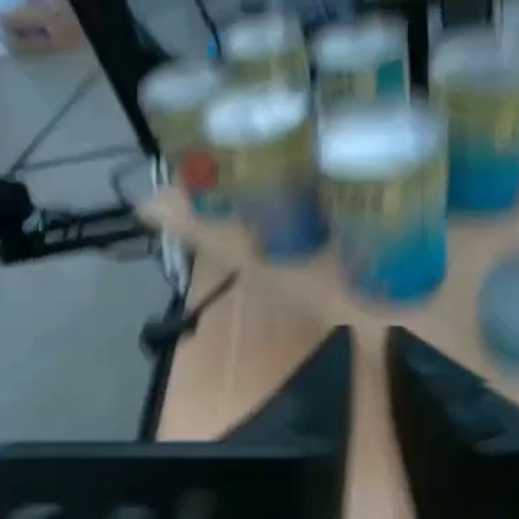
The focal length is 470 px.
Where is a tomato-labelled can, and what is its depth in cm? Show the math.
Position in the image: (180, 87)
Endpoints: (180, 63), (187, 194)
Span in pixels = √((187 - 180)² + (194 - 63)²) = 131 px
Physical span ≈ 9.6 cm
Distance from the camera = focal length × physical span / span in pixels = 470 × 9.6 / 131 = 34.4 cm
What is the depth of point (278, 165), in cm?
26.3
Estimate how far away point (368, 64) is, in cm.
30.9
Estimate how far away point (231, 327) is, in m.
0.483
